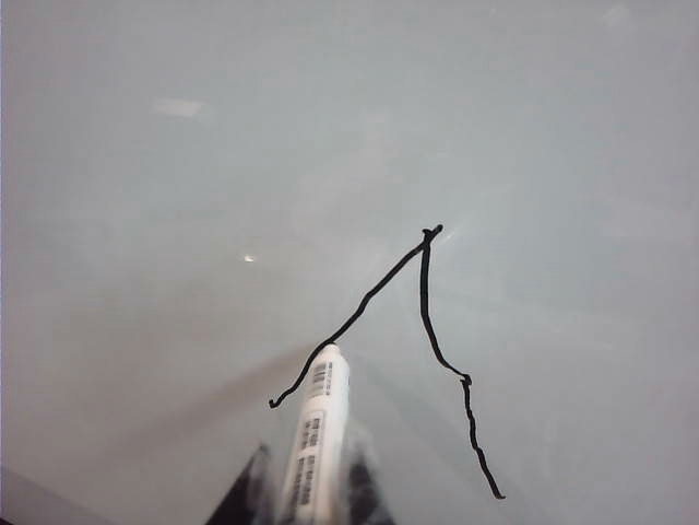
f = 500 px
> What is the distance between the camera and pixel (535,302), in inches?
7.3 in
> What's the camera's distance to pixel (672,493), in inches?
7.3 in
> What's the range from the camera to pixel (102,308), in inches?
10.2 in
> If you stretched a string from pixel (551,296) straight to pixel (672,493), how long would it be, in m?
0.086 m
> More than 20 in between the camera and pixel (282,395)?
nope
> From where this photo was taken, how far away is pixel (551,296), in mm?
184 mm
